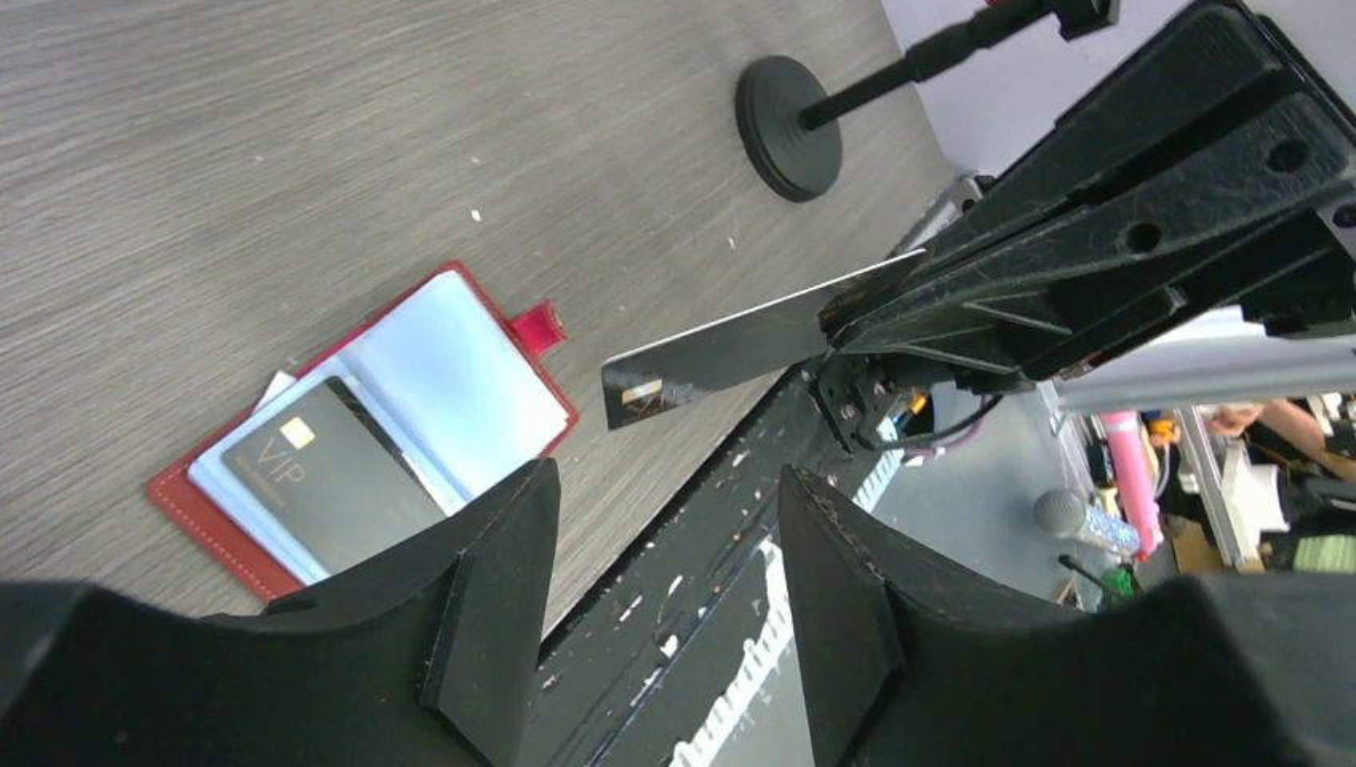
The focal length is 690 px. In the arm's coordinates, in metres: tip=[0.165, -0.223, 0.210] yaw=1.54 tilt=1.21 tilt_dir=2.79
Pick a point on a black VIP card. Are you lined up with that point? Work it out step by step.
Black VIP card: at (322, 467)
Where the gripper would land, going straight down: (376, 504)
Offset right in the image: about -0.023 m
Offset up in the image: about 0.013 m
Image right, in the arm's axes = (cos(yaw), sin(yaw)) = (cos(1.54), sin(1.54)) = (0.031, 1.000)
Image up, in the arm's axes = (-sin(yaw), cos(yaw)) = (-1.000, 0.031)
Move = offset right * image right + offset up * image up = -0.023 * (0.031, 1.000) + 0.013 * (-1.000, 0.031) = (-0.014, -0.023) m
Goal = tip + move = (0.165, -0.223) + (-0.014, -0.023) = (0.151, -0.246) m
Distance to move = sqrt((-0.014)^2 + (-0.023)^2) = 0.027 m
Lined up (within 0.02 m)? 0.027 >= 0.02, so no
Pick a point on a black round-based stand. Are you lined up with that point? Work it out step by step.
Black round-based stand: at (793, 152)
Where the gripper would land, going straight down: (376, 504)
Offset right in the image: about 0.266 m
Offset up in the image: about 0.262 m
Image right, in the arm's axes = (cos(yaw), sin(yaw)) = (cos(1.54), sin(1.54)) = (0.031, 1.000)
Image up, in the arm's axes = (-sin(yaw), cos(yaw)) = (-1.000, 0.031)
Move = offset right * image right + offset up * image up = 0.266 * (0.031, 1.000) + 0.262 * (-1.000, 0.031) = (-0.254, 0.274) m
Goal = tip + move = (0.165, -0.223) + (-0.254, 0.274) = (-0.089, 0.051) m
Distance to move = sqrt((-0.254)^2 + 0.274^2) = 0.374 m
Lined up (within 0.02 m)? 0.374 >= 0.02, so no
